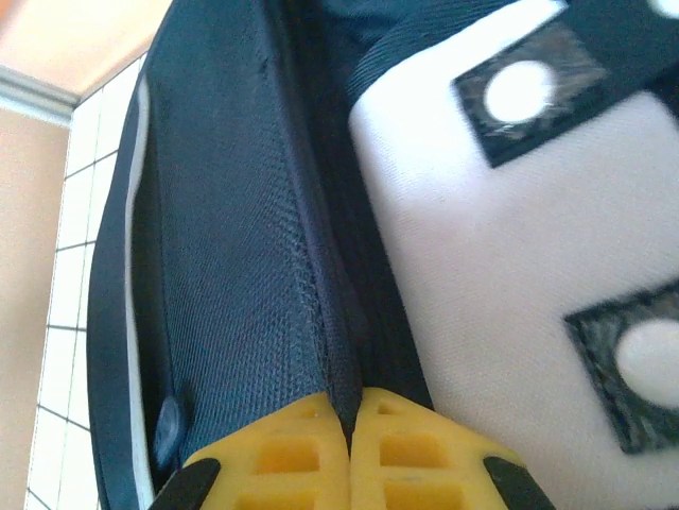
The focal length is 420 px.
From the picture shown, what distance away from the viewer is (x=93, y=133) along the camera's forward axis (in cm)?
52.3

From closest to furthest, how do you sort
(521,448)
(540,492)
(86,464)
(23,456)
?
(540,492) < (521,448) < (86,464) < (23,456)

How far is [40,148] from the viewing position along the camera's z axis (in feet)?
1.990

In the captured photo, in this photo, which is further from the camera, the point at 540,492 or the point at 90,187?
the point at 90,187

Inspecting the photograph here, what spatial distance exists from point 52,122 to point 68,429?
440 mm

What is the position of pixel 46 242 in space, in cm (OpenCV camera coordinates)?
(-42.5, -2.4, 60.1)

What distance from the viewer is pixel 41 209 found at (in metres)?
0.602

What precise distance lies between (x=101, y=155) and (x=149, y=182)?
1.173ft

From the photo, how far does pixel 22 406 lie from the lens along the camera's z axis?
55.9cm

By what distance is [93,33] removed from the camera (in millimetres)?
467

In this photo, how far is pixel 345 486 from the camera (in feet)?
0.190

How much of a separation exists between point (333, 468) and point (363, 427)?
0.012 metres

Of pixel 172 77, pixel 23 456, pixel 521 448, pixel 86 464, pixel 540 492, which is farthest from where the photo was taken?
pixel 23 456

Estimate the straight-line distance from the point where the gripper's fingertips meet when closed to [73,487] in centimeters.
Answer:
48.5

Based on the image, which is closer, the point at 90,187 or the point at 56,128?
the point at 90,187

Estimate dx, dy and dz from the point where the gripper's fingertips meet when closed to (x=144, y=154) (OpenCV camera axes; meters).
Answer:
(-0.101, -0.088, 0.118)

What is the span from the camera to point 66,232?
0.543 m

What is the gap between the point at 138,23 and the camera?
44.2 centimetres

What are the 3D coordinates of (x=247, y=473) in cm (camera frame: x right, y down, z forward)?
(-1.3, 3.1, 6.1)

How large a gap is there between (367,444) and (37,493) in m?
0.616

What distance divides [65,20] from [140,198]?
39.0 cm

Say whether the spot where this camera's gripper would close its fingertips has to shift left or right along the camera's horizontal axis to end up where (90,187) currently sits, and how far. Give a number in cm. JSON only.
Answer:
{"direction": "left", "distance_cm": 30.5}

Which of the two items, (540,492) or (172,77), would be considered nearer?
(540,492)

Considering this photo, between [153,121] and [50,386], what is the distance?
462mm

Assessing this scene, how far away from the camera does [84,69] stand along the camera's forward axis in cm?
53.6

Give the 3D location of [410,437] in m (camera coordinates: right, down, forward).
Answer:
(0.012, 0.030, 0.070)

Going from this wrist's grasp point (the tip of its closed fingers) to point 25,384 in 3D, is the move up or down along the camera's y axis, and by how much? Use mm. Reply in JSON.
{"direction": "down", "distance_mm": 135}
